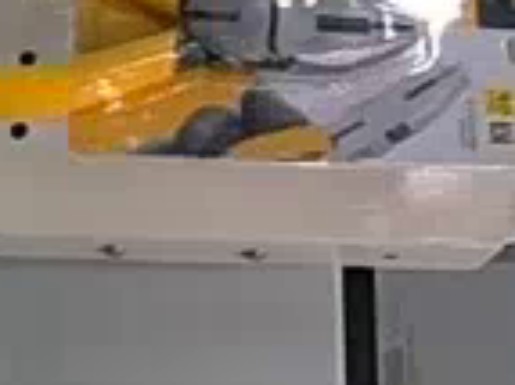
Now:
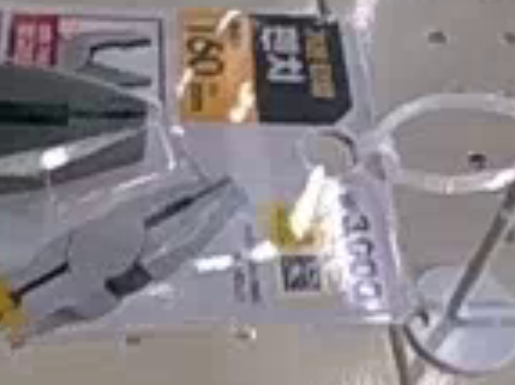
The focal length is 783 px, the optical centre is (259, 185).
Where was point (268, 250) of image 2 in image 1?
[481, 117]
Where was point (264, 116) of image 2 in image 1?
[480, 22]
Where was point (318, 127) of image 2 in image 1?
out of view
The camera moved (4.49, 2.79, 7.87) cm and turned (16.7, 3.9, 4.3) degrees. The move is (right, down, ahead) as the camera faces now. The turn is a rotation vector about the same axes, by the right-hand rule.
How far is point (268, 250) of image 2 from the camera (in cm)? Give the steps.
In image 1: (481, 117)
Lens distortion: small
With the camera's turn undone = (481, 117) rotated by (-16.7, -3.9, -4.3) degrees = (430, 332)
Parallax in x = 430 - 268 = 162 px
Pixels from centre = 430 - 259 = 171 px
Depth = (focal length × move right - pixels from centre × move ahead) / parallax = (783 × 4.49 - 171 × 7.87) / 162 = (3515.67 - 1345.77) / 162 = 2169.9 / 162 = 13.4 cm
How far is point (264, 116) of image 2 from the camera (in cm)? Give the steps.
In image 1: (480, 22)
Lens distortion: small
With the camera's turn undone = (480, 22) rotated by (-16.7, -3.9, -4.3) degrees = (416, 240)
Parallax in x = 416 - 264 = 152 px
Pixels from centre = 416 - 259 = 157 px
Depth = (focal length × move right - pixels from centre × move ahead) / parallax = (783 × 4.49 - 157 × 7.87) / 152 = (3515.67 - 1235.59) / 152 = 2280.08 / 152 = 15.0 cm
